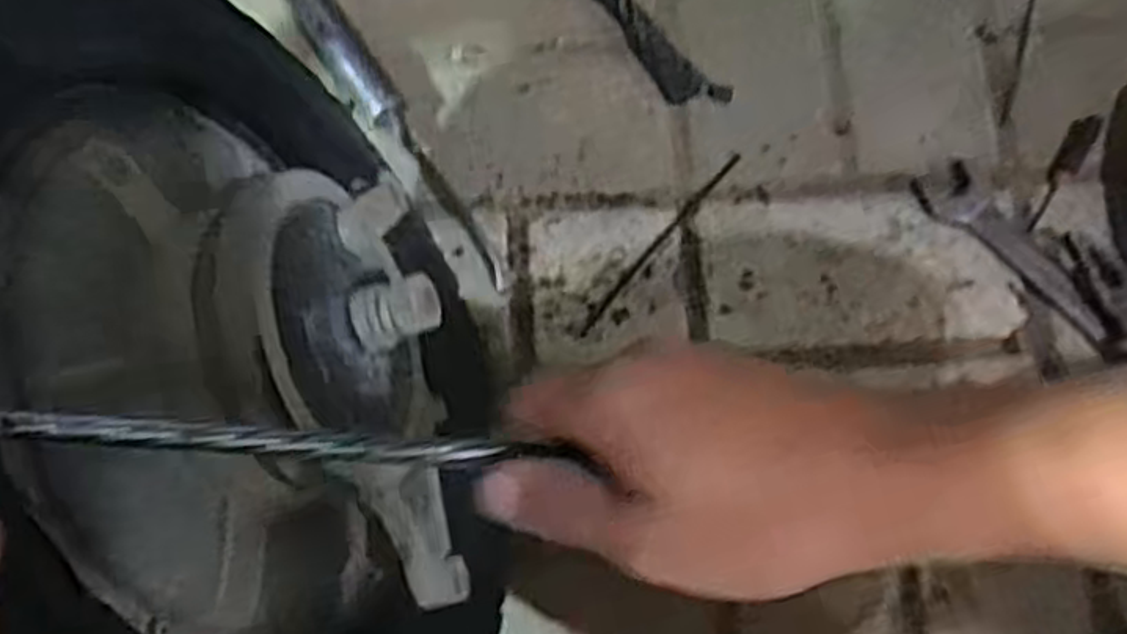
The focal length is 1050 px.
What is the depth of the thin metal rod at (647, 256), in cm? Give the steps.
Edges: (737, 153), (579, 335)
Actual span ≈ 14.1 cm
Span in the image = √((737 - 579)² + (335 - 153)²) = 241 px
Depth = focal length · actual span / span in the image = 1050 · 14.1 / 241 = 61.4 cm
